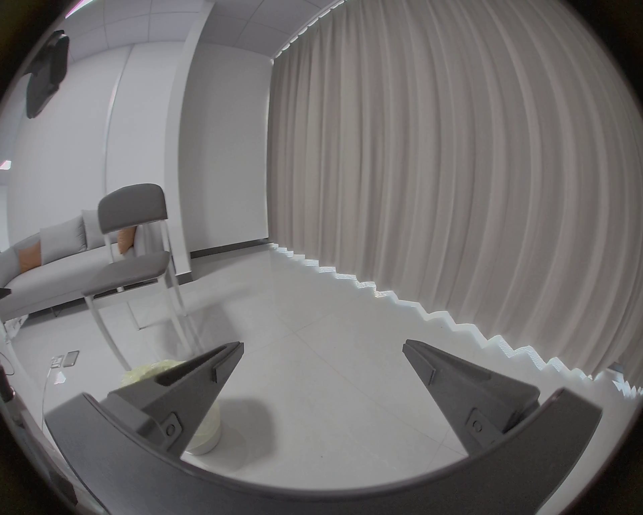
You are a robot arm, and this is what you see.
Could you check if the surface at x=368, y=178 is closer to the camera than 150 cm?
yes

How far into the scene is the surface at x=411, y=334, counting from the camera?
It's about 83.0 cm away.

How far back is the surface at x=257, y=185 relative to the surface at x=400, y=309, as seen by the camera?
Estimated 112.6 cm.

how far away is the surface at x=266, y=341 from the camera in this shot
Approximately 79.0 cm.

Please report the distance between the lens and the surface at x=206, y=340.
It's roughly 74.2 cm from the lens.

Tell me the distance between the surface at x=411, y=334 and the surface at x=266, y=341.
I'd say 75.7 cm.

